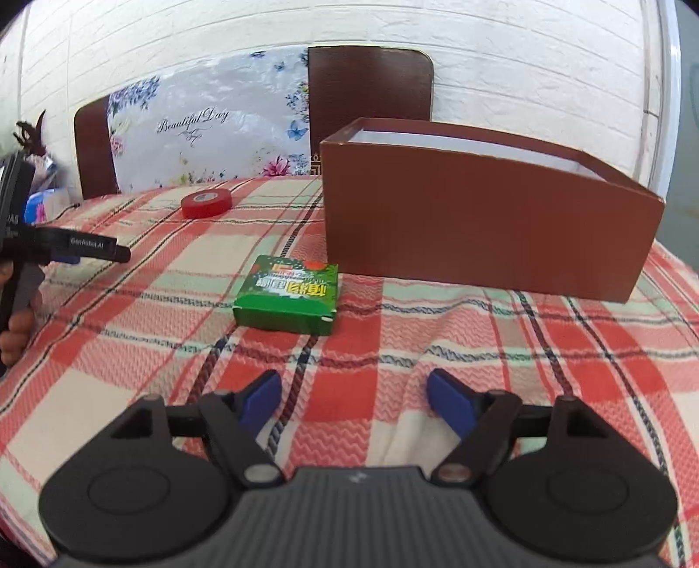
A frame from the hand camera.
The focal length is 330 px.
How far does the spot at x=565, y=417 sit from the spot at x=252, y=290? Measure in cm. Round it. Number only. 16
Which is closest to the camera between the spot at x=404, y=506 and the spot at x=257, y=165? spot at x=404, y=506
Estimate the camera's range to the spot at x=614, y=401. Measure in cm. Round it. Number only. 12
What's the camera's distance to the spot at x=589, y=365? Measure in cm. Round it. Number only. 15
From the camera's point of view, is the spot at x=565, y=417 or the spot at x=252, y=290 farther away? spot at x=252, y=290
What's the straight distance from the spot at x=257, y=165 over to the spot at x=589, y=365? Measure in cm. Round it. Number only. 55
If you measured straight from the spot at x=165, y=544 to the spot at x=614, y=401 with a ruler, what would you get? Measure in cm. Round it. Number only. 19
